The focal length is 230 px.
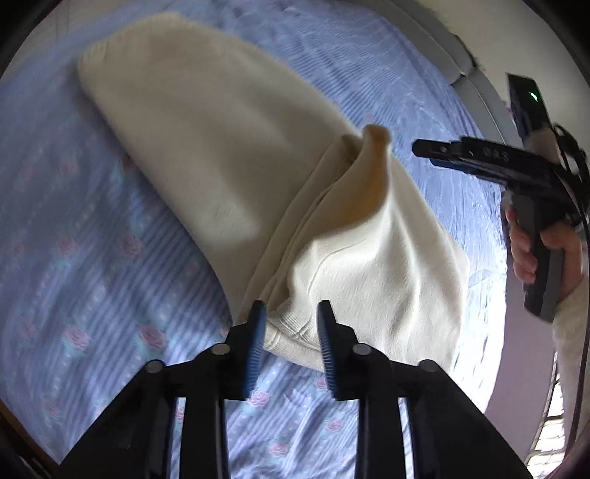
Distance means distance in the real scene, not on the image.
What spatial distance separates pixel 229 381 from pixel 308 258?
11.3 centimetres

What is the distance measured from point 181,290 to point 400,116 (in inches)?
19.84

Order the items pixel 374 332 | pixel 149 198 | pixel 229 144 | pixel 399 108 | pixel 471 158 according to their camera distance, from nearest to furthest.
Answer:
pixel 471 158 → pixel 149 198 → pixel 229 144 → pixel 374 332 → pixel 399 108

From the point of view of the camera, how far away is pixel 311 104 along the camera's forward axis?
23.3cm

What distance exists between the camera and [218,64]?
0.174 meters

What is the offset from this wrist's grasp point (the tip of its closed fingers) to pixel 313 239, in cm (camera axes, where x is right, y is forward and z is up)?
(1.6, 4.1, 4.2)

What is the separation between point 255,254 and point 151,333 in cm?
10.5

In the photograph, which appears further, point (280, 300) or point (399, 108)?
point (399, 108)

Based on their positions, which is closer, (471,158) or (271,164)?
(471,158)

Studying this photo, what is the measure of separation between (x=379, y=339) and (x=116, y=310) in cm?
24.1

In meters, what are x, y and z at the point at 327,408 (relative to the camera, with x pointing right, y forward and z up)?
(0.037, 0.195, -0.168)

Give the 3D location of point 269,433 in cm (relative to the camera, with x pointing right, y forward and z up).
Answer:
(-2.2, 16.9, -18.3)

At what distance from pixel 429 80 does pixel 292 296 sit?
118.9 centimetres

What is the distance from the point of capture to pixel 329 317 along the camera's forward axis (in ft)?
0.329

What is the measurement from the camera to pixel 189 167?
159 millimetres

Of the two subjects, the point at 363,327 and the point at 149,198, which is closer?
the point at 149,198

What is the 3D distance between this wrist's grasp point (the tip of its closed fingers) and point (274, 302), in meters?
0.028

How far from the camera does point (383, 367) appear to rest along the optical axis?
0.213 feet

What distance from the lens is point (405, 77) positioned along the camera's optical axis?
52.3cm

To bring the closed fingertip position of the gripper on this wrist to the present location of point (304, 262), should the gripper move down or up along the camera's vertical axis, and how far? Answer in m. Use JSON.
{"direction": "up", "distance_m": 0.025}

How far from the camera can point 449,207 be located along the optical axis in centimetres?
40.3

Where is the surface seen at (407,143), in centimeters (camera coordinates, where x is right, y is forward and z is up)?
(22.3, 36.2, 20.4)

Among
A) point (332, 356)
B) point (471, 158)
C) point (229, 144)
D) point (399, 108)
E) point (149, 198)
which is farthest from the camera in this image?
point (399, 108)

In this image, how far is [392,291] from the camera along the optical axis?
0.222 m

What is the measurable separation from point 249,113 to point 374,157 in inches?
5.16

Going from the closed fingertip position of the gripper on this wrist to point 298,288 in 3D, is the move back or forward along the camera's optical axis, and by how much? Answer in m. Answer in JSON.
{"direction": "forward", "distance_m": 0.025}

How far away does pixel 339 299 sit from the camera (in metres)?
0.194
